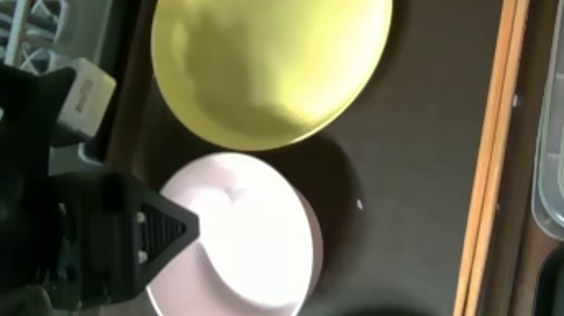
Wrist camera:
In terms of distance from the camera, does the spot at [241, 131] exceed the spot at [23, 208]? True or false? true
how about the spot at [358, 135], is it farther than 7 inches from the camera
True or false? true
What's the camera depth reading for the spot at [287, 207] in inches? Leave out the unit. 13.9
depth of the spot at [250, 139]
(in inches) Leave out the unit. 14.6
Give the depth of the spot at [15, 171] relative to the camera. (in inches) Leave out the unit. 9.4
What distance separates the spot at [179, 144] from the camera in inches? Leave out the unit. 15.9
